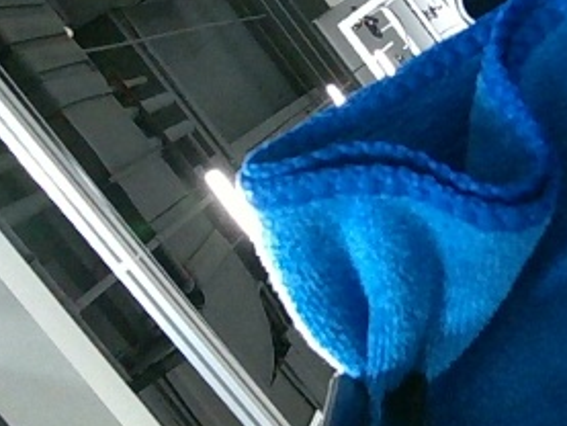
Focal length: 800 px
- Give an estimate of the distance between the spot at pixel (332, 326) and the spot at pixel (533, 80). Use inches.
= 2.3
- Give an estimate of the distance between the spot at pixel (324, 297) and the spot at pixel (451, 160). Use inches.
= 1.3
- Give an estimate of the distance between the spot at pixel (498, 416) and the spot at pixel (336, 359). Use inches.
= 1.2
- Please report the distance between the lens and the spot at pixel (336, 359). Use inches.
= 5.9
- 2 inches: is the spot at pixel (498, 416) farther than that from the camera?
= Yes
- Estimate how far from the lens the spot at pixel (541, 424) is. Use inches.
= 5.5
- Camera-to-spot at pixel (451, 160) range? Use inches.
= 5.7
- What's the camera depth reading for the spot at pixel (324, 297)? Use inches.
= 5.8
